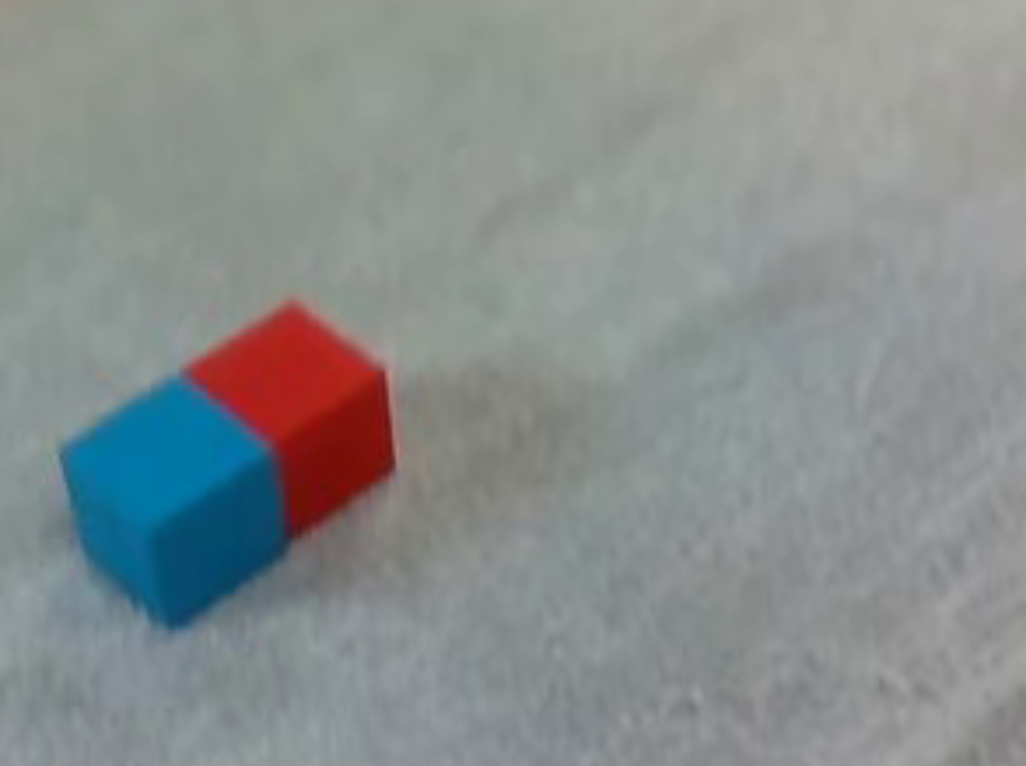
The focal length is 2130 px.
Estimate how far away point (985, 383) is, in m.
0.551
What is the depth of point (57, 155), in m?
0.661
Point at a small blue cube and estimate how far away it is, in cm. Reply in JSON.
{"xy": [173, 487], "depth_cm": 49.8}
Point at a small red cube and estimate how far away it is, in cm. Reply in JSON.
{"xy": [292, 376], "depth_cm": 52.1}
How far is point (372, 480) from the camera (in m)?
0.543
